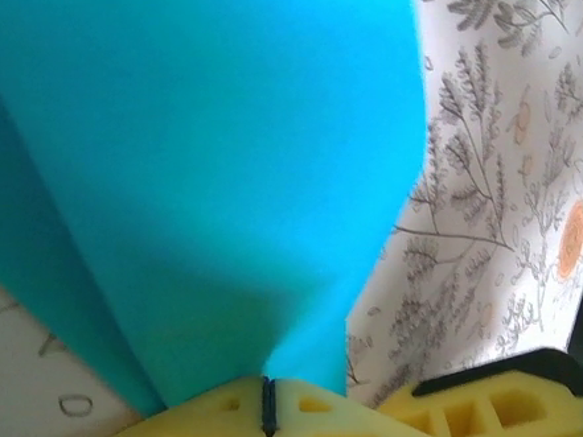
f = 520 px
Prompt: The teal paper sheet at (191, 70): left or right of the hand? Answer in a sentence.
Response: Measured against the claw, the teal paper sheet at (191, 70) lies left.

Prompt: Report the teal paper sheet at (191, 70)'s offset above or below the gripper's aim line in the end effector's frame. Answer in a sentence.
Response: In tool coordinates, the vertical delta from the gripper's pointing axis to the teal paper sheet at (191, 70) is 59 mm up.

